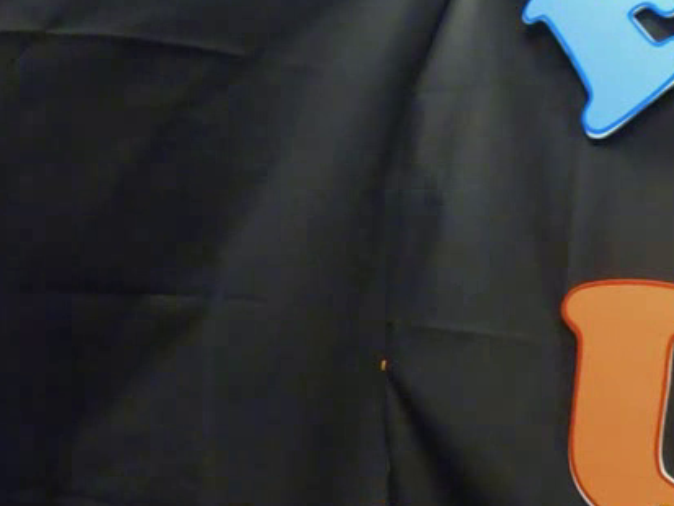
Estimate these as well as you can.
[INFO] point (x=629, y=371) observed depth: 40.6 cm
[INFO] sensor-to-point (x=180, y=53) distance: 65.1 cm
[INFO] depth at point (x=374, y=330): 67.9 cm
